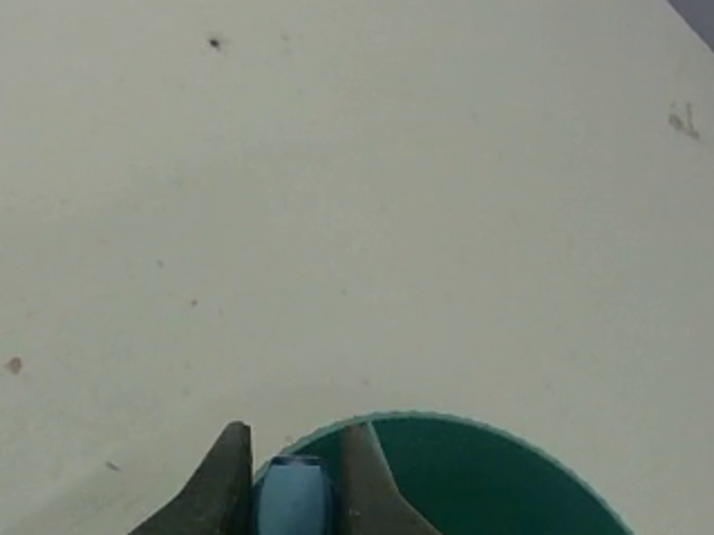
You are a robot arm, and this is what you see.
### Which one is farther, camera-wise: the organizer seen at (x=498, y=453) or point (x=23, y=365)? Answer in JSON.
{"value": "point (x=23, y=365)"}

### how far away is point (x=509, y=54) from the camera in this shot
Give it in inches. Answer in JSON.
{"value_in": 20.3}

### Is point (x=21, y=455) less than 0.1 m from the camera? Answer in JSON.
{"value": false}

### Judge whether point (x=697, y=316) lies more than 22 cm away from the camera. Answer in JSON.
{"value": true}

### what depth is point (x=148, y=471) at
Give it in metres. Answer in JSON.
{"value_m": 0.288}

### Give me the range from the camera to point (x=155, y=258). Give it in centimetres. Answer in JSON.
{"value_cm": 33.5}

